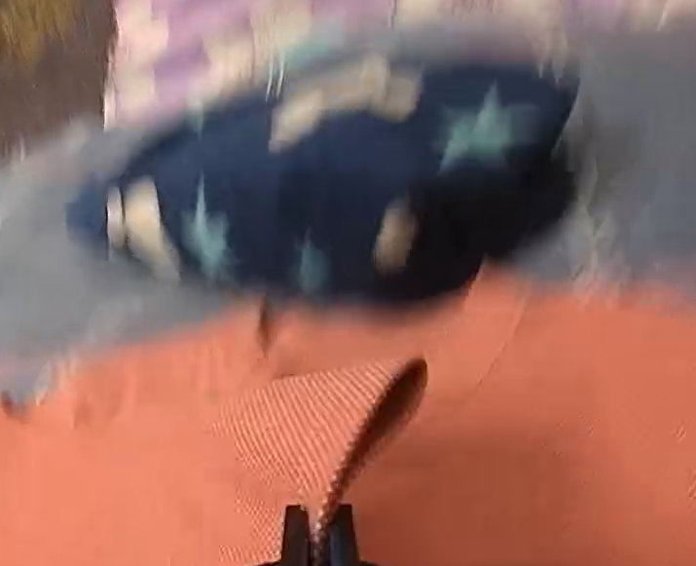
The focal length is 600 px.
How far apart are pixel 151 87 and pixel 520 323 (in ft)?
2.656

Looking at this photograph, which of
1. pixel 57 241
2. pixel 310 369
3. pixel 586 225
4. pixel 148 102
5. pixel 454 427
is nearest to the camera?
pixel 454 427

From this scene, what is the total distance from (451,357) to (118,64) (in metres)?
0.883

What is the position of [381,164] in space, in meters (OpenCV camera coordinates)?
(0.016, -0.057, 0.281)

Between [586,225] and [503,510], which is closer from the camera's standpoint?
[503,510]

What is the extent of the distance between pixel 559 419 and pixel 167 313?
0.287m

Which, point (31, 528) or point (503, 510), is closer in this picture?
point (503, 510)

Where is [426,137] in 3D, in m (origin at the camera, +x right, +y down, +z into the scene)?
(0.040, -0.074, 0.294)

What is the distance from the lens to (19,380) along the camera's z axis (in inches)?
14.51

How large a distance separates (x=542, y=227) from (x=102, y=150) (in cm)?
57.0

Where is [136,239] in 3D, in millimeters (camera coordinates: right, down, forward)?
(-160, -36, 432)

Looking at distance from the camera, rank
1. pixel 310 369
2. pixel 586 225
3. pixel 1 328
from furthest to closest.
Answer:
pixel 1 328
pixel 586 225
pixel 310 369

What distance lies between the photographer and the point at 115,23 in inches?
35.38

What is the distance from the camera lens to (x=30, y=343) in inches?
16.49

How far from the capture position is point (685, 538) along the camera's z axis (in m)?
0.156

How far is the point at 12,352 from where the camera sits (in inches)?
16.41

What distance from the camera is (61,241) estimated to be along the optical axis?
549 millimetres

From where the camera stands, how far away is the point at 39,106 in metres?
0.966

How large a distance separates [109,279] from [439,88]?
0.311 meters

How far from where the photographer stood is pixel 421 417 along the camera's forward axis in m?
0.226

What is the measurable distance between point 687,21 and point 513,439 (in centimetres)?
55.8

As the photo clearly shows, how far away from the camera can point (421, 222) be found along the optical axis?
10.84 inches

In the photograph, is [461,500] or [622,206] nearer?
[461,500]
